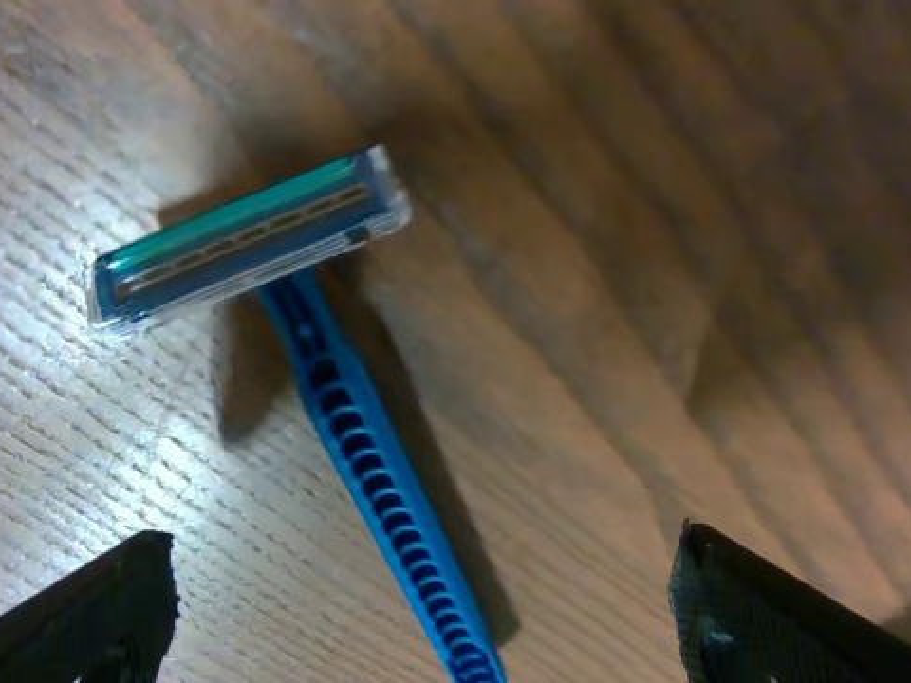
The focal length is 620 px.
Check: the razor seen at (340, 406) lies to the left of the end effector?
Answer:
Yes.
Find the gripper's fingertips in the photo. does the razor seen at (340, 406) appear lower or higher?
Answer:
Higher.
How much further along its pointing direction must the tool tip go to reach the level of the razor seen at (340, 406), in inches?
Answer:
0.6
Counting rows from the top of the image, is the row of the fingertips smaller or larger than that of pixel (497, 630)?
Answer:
Smaller.
